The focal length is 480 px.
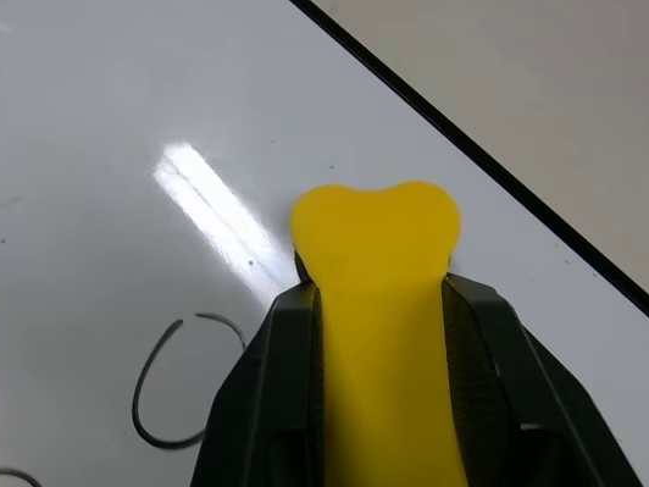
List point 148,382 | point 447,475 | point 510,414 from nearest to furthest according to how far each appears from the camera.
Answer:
point 510,414, point 447,475, point 148,382

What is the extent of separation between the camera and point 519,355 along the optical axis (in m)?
0.068

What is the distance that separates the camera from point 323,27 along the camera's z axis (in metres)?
0.143

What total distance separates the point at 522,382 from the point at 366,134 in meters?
0.084

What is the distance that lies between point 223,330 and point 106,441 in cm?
3.5

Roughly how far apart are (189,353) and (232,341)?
0.010 m

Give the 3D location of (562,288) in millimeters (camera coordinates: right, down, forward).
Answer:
(60, 11, 118)

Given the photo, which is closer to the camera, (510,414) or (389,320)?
(510,414)

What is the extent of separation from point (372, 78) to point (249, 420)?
0.343 ft

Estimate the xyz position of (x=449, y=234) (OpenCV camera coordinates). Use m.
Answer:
(0.026, -0.002, 0.100)

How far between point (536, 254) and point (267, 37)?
96 mm

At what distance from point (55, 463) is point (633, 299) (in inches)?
5.61

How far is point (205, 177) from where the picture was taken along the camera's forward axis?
127 mm

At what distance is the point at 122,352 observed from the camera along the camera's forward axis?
0.112 meters

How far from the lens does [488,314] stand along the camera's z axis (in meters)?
0.075

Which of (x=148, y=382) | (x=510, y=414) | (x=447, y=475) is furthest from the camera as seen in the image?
(x=148, y=382)

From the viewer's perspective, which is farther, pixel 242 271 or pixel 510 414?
pixel 242 271

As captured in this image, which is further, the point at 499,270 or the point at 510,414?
the point at 499,270

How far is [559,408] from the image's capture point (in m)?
0.063

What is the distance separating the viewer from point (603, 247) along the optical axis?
0.430 ft

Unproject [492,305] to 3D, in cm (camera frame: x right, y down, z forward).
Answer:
(2.7, 1.0, 7.7)

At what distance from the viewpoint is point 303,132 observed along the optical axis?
0.132 m

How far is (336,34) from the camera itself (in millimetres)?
145
